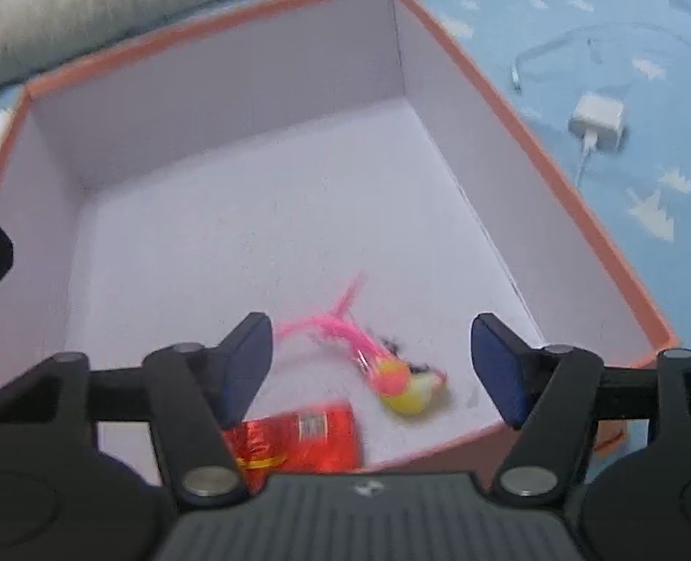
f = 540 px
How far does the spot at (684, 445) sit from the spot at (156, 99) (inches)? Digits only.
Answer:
16.4
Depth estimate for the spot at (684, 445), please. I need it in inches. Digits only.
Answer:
2.3
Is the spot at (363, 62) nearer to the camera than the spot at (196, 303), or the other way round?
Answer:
spot at (196, 303)
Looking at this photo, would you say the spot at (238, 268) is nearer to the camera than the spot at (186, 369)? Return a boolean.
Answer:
false
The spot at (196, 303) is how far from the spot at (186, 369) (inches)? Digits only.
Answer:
10.7
